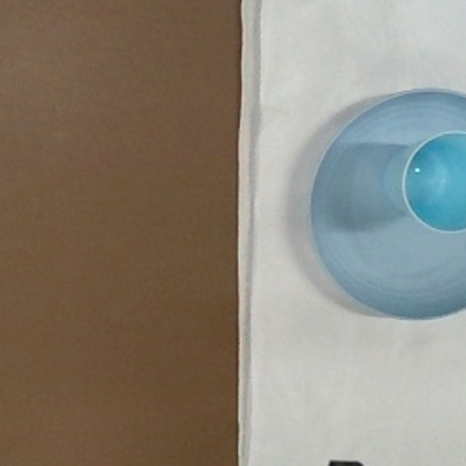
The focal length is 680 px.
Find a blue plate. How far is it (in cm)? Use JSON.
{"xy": [376, 259], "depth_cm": 59.8}
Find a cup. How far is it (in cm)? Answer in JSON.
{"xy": [454, 181], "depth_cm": 55.9}
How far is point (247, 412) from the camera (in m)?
0.626
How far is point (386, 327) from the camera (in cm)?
61.4
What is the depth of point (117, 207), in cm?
59.5
